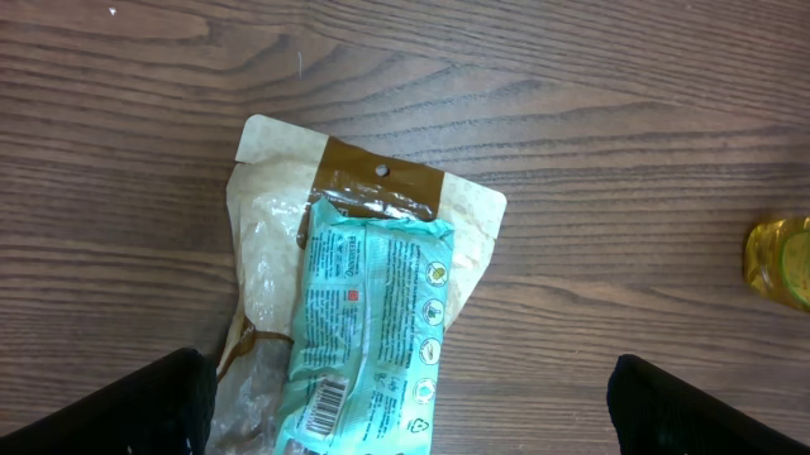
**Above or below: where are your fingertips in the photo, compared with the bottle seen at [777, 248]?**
below

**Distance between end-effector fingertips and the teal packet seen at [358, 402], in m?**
0.117 m

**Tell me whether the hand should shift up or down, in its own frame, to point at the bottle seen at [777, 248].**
down

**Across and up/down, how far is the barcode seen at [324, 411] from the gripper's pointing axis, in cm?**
left by 3.8 cm, down by 9.2 cm

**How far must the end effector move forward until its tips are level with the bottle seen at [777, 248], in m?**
0.162 m

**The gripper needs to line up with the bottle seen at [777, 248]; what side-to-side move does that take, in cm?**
right by 24.2 cm

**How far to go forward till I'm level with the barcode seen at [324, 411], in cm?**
6.6 cm

